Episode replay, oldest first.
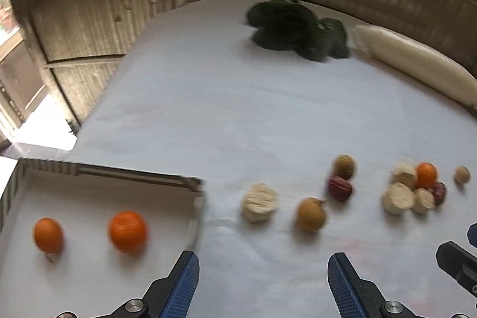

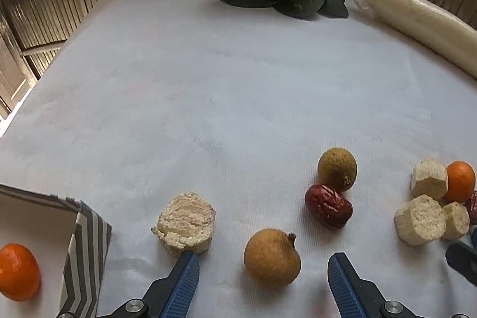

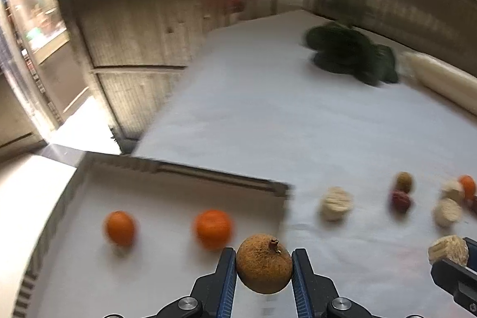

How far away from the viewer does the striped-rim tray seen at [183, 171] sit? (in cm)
Around 22.2 cm
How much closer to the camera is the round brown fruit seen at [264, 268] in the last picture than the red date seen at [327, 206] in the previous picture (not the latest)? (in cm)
2.2 cm
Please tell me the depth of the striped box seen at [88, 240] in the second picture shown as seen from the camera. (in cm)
Around 9.8 cm
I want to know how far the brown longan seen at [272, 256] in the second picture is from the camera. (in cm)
Around 10.5 cm
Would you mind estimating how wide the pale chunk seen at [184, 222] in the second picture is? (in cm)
Around 2.8 cm
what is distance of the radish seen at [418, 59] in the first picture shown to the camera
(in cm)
Around 32.1 cm
